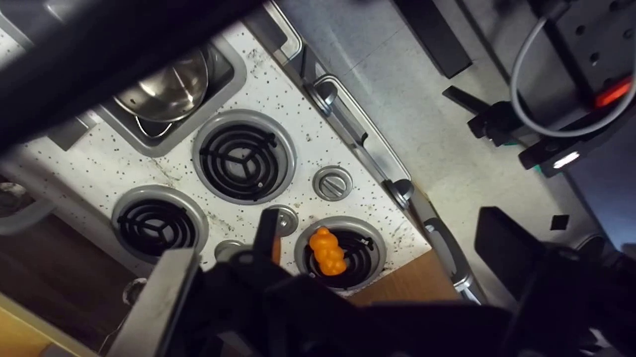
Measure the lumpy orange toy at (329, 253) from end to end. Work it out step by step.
Actual size: about 7.2 cm
Endpoints: (318, 229), (338, 274)
Apparent size = sqrt((338 - 318)^2 + (274 - 229)^2) = 49 px
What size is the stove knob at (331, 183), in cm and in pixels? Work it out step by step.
Actual size: about 5.2 cm
Endpoints: (313, 183), (352, 183)
Apparent size = 352 - 313 = 39 px
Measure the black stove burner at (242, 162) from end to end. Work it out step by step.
Actual size: about 9.9 cm
Endpoints: (202, 168), (276, 158)
Apparent size = sqrt((276 - 202)^2 + (168 - 158)^2) = 75 px
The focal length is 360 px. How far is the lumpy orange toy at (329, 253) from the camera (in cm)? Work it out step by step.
Distance from the camera = focal length * actual size / apparent size = 360 * 7.2 / 49 = 52.9 cm
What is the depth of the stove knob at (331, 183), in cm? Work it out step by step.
Distance from the camera = focal length * actual size / apparent size = 360 * 5.2 / 39 = 48.0 cm
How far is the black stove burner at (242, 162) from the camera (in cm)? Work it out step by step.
Distance from the camera = focal length * actual size / apparent size = 360 * 9.9 / 75 = 47.5 cm
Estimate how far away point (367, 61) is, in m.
1.009
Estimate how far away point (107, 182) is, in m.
0.499
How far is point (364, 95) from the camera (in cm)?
105.0
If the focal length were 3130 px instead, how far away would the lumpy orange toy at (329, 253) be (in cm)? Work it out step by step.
Distance from the camera = focal length * actual size / apparent size = 3130 * 7.2 / 49 = 459.9 cm
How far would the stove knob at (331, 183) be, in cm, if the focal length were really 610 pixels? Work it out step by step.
Distance from the camera = focal length * actual size / apparent size = 610 * 5.2 / 39 = 81.3 cm
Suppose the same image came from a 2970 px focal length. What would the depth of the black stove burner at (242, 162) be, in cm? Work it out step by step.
Distance from the camera = focal length * actual size / apparent size = 2970 * 9.9 / 75 = 392.0 cm
